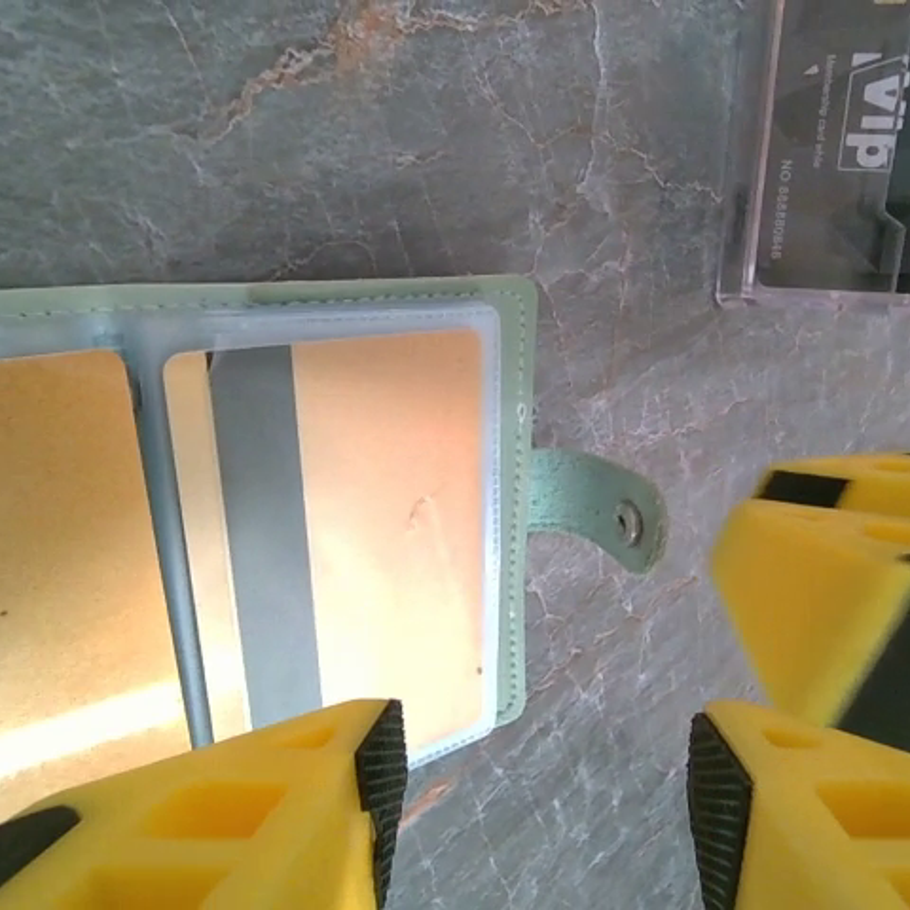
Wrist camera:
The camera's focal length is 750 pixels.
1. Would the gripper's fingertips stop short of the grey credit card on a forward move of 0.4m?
No
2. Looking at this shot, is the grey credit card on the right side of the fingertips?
Yes
